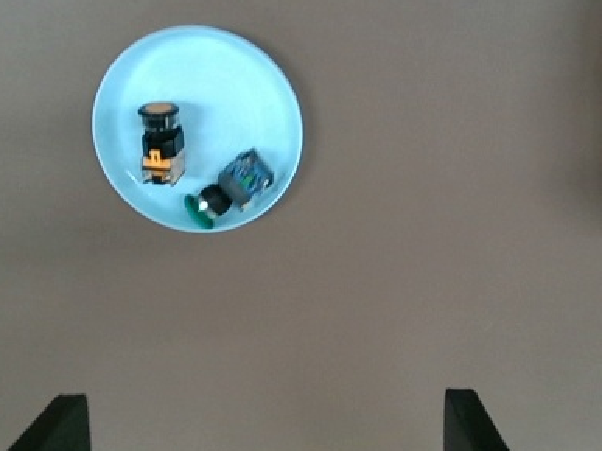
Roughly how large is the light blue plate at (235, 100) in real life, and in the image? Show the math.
Physical size ~ 18.3 cm
Edge pixels: (122, 53), (272, 204)
Apparent size = sqrt((272 - 122)**2 + (204 - 53)**2) = 213 px
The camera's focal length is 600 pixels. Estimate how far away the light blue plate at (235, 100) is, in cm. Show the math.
Depth = focal length * physical size / apparent size = 600 * 18.3 / 213 = 51.5 cm
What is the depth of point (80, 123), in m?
0.54
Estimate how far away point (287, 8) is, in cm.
51.0
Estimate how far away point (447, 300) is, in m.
0.59
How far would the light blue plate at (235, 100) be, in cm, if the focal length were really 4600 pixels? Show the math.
Depth = focal length * physical size / apparent size = 4600 * 18.3 / 213 = 395.2 cm
